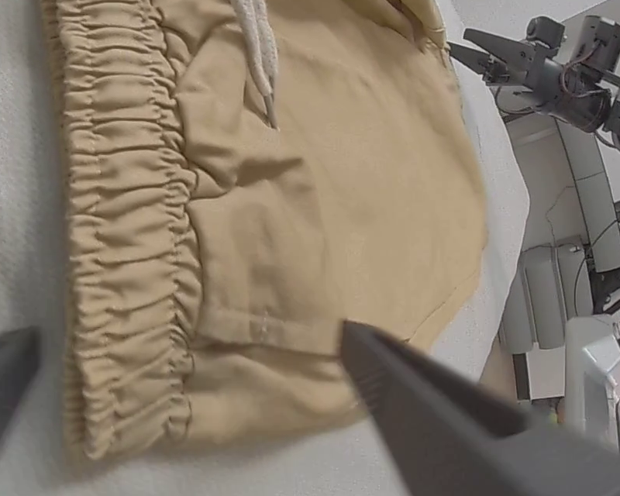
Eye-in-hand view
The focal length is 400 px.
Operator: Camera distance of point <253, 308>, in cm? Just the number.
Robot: 11
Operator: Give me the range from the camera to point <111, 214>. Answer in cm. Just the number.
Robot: 8
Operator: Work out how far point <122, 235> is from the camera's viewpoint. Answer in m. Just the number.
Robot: 0.08
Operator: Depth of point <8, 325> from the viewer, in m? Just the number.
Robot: 0.07
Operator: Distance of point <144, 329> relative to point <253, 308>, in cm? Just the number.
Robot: 3
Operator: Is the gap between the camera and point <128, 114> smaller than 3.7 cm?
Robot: no
